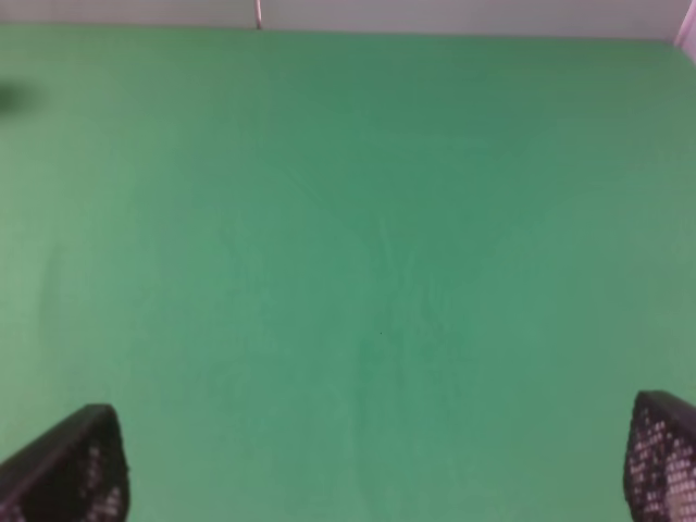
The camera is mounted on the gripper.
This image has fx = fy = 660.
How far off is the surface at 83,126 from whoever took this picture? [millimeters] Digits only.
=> 540
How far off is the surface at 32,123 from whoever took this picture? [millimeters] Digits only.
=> 539
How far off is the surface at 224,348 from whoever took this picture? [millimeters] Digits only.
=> 409
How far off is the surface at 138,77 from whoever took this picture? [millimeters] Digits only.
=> 585
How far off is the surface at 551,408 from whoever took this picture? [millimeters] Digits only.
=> 391
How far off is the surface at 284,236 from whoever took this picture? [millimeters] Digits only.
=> 472
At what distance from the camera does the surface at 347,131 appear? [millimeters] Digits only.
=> 550
